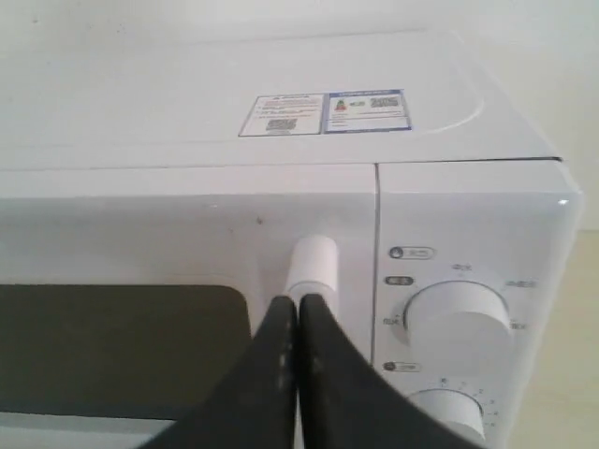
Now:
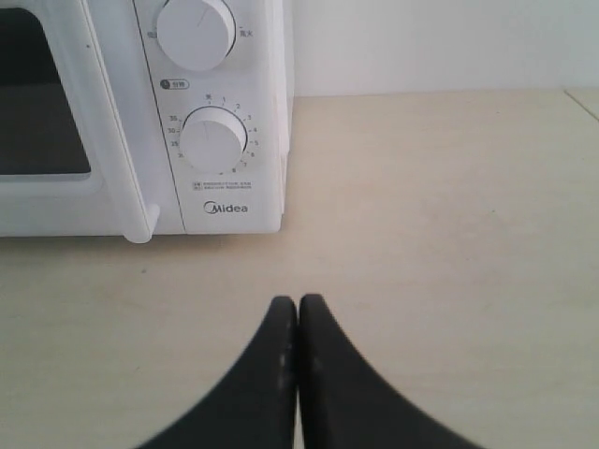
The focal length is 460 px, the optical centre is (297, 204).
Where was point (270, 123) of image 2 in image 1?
[515, 404]
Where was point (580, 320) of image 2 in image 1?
out of view
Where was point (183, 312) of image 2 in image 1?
out of view
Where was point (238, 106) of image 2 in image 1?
[480, 391]
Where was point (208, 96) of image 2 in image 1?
[442, 380]
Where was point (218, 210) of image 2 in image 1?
out of view
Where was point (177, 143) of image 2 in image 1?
hidden
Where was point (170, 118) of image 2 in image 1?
hidden
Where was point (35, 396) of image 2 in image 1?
out of view
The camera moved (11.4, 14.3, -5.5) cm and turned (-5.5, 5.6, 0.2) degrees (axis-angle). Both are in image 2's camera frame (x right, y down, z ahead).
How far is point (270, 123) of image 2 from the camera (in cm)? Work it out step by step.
In image 1: (515, 404)
Lens distortion: small
Corrected for the turn = (515, 404) rotated by (5.5, -5.6, -0.2) degrees = (456, 346)
Disparity in y = 346 - 123 = 223 px
Pixels from centre = 346 - 204 = 142 px
Depth = (focal length * move down - pixels from centre * move ahead) / disparity = (460 * 14.3 - 142 * (-5.5)) / 223 = (6578 - (-781)) / 223 = 7359 / 223 = 33.0 cm
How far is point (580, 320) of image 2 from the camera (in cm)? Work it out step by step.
In image 1: out of view, so can't triangulate
Estimated depth: about 32.9 cm
